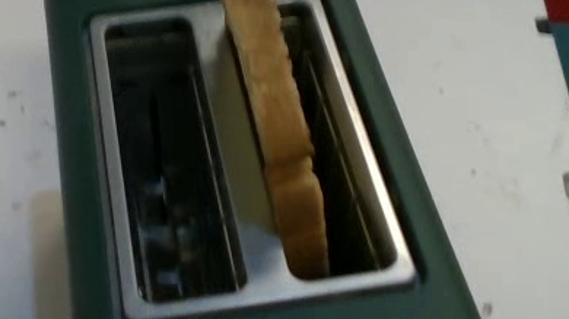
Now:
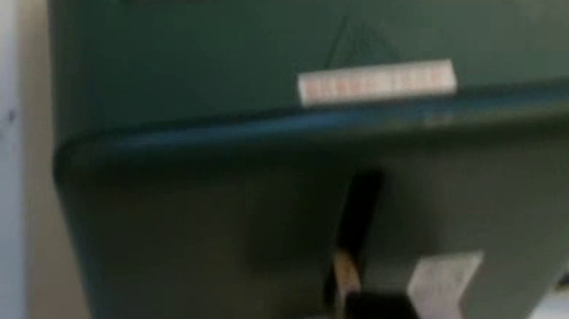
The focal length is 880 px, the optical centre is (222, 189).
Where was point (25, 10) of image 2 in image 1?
[38, 240]
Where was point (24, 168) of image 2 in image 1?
out of view
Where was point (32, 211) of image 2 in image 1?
out of view
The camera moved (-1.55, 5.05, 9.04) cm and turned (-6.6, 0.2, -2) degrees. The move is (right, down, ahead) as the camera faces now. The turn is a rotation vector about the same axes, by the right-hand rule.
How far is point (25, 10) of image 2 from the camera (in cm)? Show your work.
Same point in image 1: (38, 240)
Lens distortion: small
Corrected for the turn = (38, 240) rotated by (6.6, -0.2, 2) degrees = (35, 132)
Disparity in y = 132 − 10 = 122 px
Pixels from centre = 132 − 189 = -57 px
Depth = (focal length × move down − pixels from centre × move ahead) ÷ disparity = (880 × 5.05 − (-57) × 9.04) ÷ 122 = (4444 − (-515.28)) ÷ 122 = 4959.28 ÷ 122 = 40.6 cm
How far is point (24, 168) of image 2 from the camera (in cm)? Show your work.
Same point in image 1: out of view, so can't triangulate
Depth by eye ≈ 36.5 cm
